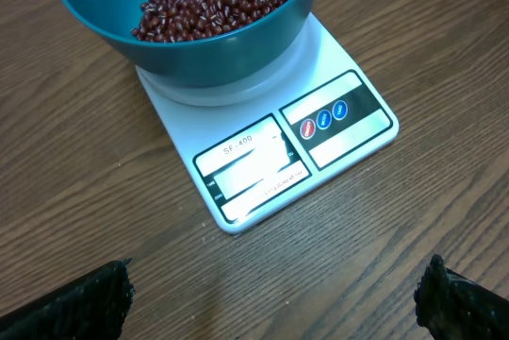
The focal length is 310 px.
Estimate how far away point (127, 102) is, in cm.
26.6
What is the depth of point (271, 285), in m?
0.21
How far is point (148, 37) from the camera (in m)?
0.22
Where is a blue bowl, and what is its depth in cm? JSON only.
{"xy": [210, 61], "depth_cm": 17.1}
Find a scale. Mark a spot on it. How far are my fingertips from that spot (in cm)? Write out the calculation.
Where the fingertips would meet: at (276, 279), depth ~ 9.5 cm
Scale: at (271, 131), depth ~ 22.6 cm
Ahead = object depth - fingertip depth = 22.6 - 9.5 = 13.1 cm
Right of the fingertips ~ -0.5 cm
Down from the fingertips ~ -6.3 cm
Distance = sqrt(ahead**2 + right**2 + down**2) = sqrt(13.1**2 + (-0.5)**2 + (-6.3)**2) = 14.5 cm
